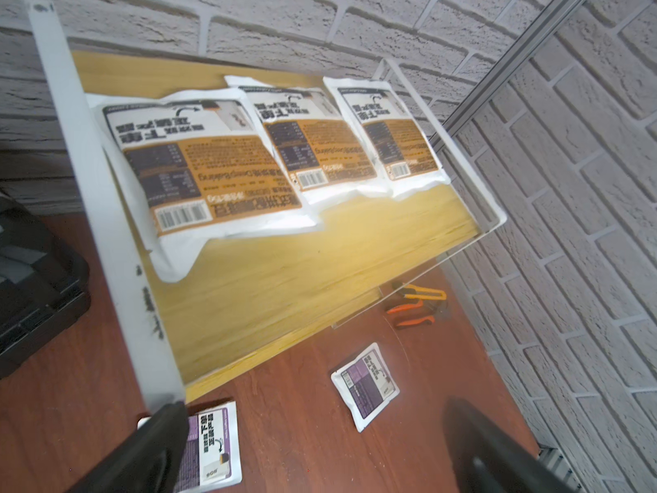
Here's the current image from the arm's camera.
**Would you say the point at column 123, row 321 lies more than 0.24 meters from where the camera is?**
no

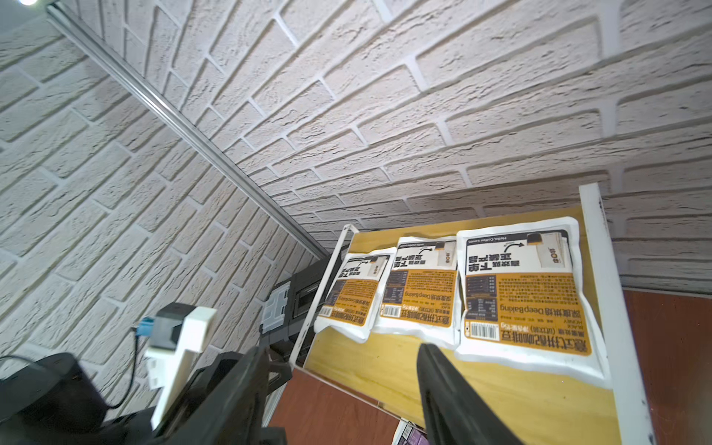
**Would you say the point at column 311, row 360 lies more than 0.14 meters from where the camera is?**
yes

